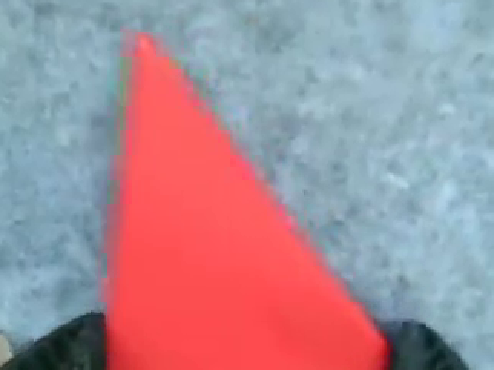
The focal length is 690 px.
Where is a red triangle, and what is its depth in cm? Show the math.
Position in the image: (240, 343)
Endpoints: (110, 299), (369, 322)
Apparent size = sqrt((369 - 110)**2 + (322 - 299)**2) = 260 px
Real size ~ 4.2 cm
Depth = focal length * real size / apparent size = 690 * 4.2 / 260 = 11.1 cm
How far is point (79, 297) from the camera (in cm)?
12.3
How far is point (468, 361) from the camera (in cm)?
11.7
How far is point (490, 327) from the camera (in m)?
0.115
